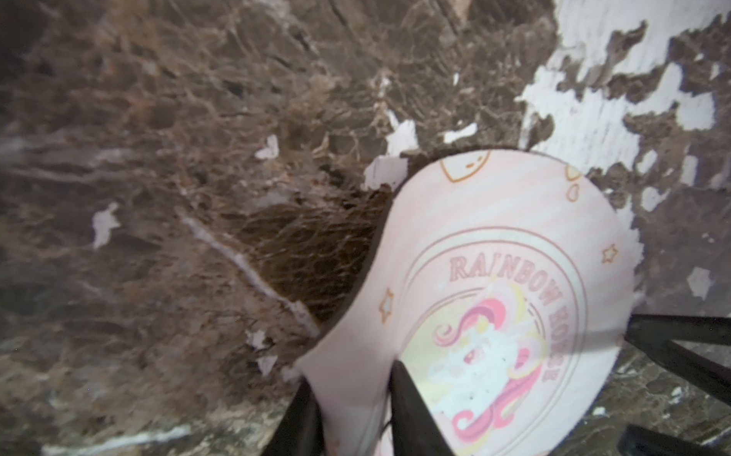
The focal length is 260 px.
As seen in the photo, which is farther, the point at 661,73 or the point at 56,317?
the point at 661,73

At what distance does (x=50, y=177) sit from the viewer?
0.059 metres

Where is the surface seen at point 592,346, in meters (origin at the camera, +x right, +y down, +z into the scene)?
(0.112, 0.055, 0.131)

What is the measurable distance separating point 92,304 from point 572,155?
16.0 centimetres

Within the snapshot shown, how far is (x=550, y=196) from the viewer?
0.098m

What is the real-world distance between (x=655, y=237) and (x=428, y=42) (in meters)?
0.134

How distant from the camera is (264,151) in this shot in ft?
0.229

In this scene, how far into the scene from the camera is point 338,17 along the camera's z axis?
6.5 cm

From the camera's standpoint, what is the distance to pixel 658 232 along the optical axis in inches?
4.75

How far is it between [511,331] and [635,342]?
2.98 inches

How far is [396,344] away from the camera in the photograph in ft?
0.313

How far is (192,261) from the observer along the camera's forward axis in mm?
73

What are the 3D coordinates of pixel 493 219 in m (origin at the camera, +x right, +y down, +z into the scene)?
(0.045, -0.003, 0.094)

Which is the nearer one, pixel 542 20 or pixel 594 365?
pixel 542 20

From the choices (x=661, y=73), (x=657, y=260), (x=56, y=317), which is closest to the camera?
(x=56, y=317)

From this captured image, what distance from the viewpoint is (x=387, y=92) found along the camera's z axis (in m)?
0.074

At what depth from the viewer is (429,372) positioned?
108mm

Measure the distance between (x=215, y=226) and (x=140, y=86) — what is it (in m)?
0.035

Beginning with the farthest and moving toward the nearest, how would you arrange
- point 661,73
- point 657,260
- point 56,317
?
point 657,260
point 661,73
point 56,317

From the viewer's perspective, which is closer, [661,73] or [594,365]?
[661,73]

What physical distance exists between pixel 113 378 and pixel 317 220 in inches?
3.08

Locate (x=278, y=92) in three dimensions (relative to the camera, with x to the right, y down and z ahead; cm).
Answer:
(-2.3, -3.3, 6.7)

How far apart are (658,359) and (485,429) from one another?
0.285 feet
